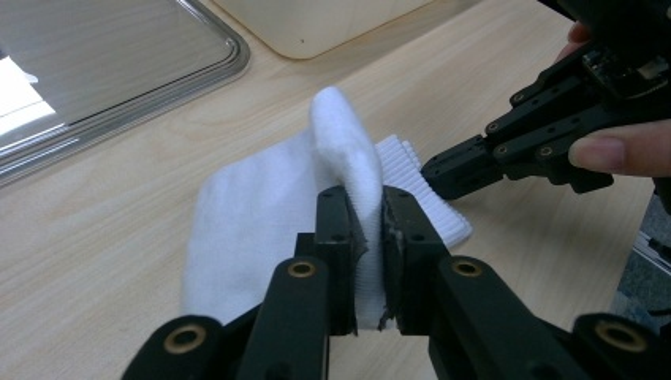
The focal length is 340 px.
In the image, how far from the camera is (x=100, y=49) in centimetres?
23.0

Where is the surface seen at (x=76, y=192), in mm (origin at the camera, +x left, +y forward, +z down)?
(133, 175, 1)

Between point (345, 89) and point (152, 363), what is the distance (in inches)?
9.12

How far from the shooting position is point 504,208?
0.224 metres

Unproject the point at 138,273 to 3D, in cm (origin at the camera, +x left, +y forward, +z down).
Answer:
(9.3, 16.0, 3.9)

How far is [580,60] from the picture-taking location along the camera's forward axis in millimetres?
147

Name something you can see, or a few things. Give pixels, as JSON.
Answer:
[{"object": "sock", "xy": [261, 206]}]

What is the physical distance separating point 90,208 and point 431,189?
0.577 feet

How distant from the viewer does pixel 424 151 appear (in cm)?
23.9

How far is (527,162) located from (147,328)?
0.184 metres

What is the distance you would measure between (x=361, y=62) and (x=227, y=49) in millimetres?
104

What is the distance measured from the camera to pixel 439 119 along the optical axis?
26.0cm

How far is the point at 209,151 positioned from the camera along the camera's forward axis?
20.4cm

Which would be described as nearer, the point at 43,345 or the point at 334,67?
the point at 43,345

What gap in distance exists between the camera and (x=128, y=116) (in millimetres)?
206

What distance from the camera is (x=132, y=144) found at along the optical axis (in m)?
0.196

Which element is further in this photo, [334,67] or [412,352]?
[334,67]

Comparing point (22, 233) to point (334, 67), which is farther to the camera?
point (334, 67)
